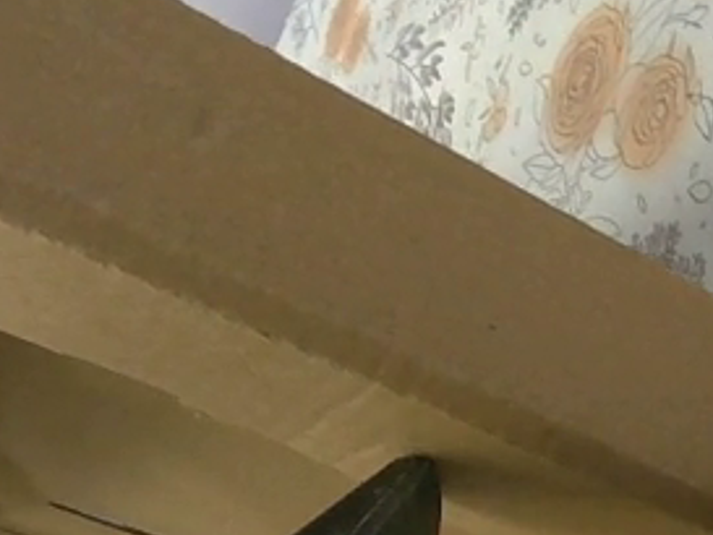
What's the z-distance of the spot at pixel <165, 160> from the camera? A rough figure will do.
about 5 in
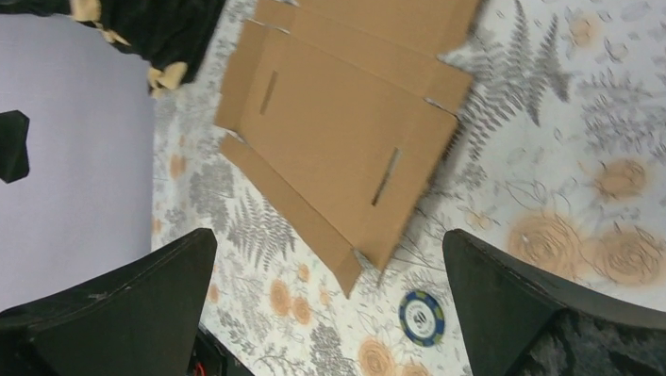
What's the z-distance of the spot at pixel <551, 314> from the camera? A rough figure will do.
about 3 in
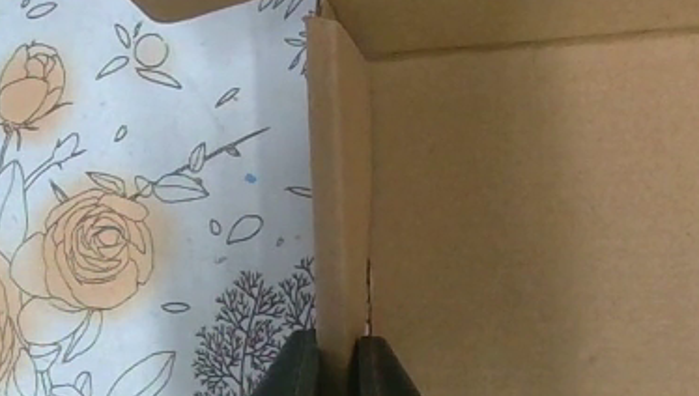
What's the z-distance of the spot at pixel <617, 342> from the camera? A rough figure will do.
about 6 in
